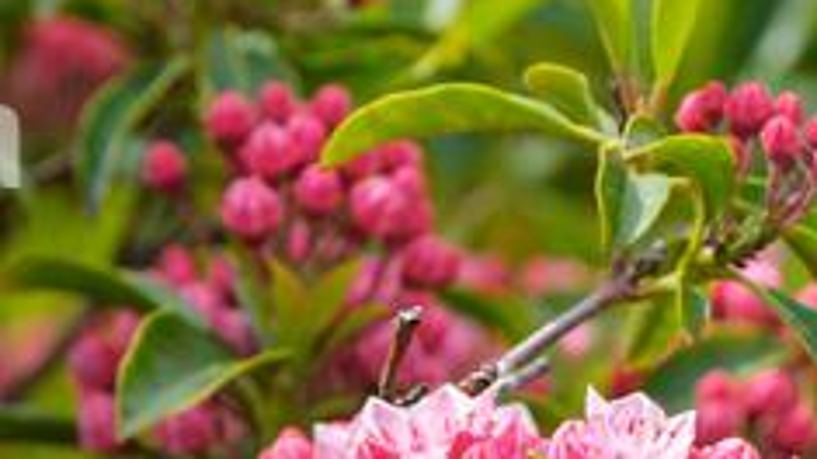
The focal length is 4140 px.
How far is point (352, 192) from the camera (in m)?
0.894
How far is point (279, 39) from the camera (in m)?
0.987
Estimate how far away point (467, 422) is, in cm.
75.7
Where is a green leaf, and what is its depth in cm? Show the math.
Pixel: (446, 119)
Edges: (338, 126), (599, 133)
Span in the image = sqrt((599 - 338)**2 + (133 - 126)**2) = 261 px
True span ~ 5.2 cm
Depth = focal length * true span / span in the image = 4140 * 5.2 / 261 = 82.5 cm
